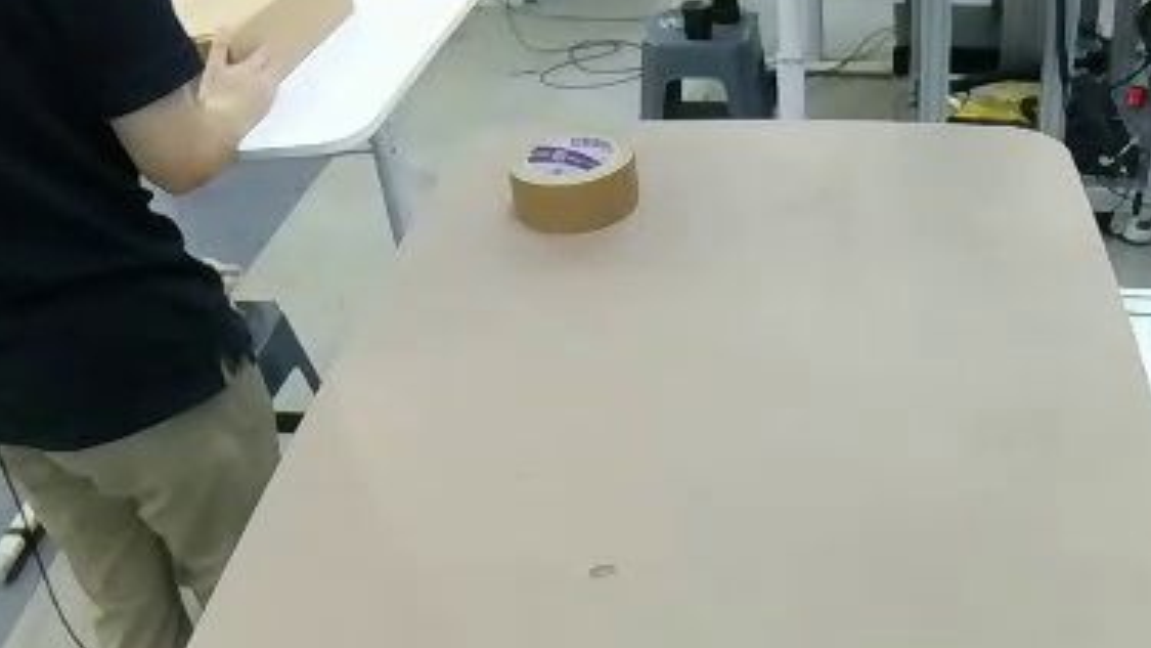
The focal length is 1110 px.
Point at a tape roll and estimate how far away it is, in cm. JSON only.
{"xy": [578, 179], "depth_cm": 89.6}
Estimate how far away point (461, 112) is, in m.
3.237
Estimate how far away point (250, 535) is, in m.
0.689
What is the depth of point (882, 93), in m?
3.159
